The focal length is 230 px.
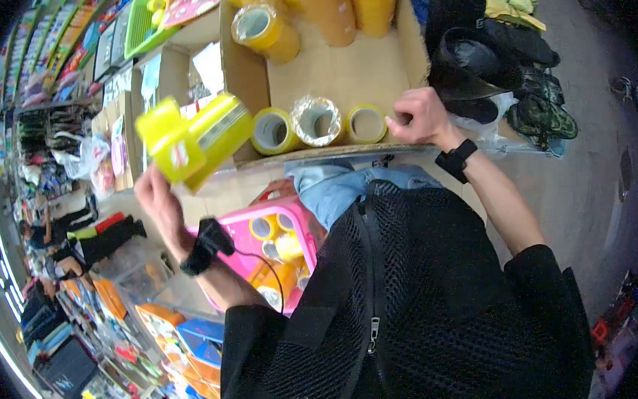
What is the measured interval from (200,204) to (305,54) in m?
1.448

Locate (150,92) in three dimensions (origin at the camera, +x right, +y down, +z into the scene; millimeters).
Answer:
(-590, -383, 583)

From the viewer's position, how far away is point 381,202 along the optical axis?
1.054 ft

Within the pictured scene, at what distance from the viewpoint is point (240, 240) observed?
39.98 inches

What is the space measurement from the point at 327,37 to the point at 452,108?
1.164 ft

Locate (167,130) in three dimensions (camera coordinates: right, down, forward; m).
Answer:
(-0.155, -0.072, 0.192)

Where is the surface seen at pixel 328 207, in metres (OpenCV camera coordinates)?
(0.022, 0.020, 0.568)

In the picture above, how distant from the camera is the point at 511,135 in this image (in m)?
0.434

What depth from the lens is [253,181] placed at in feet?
4.601

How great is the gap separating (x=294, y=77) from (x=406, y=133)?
38.8 centimetres

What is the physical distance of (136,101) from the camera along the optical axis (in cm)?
58.4

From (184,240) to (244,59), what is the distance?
42.9 cm

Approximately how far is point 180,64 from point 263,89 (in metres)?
0.342

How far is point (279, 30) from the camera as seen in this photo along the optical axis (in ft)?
1.565

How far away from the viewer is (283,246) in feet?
2.616

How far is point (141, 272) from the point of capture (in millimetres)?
1556

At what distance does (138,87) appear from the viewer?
58.1 centimetres
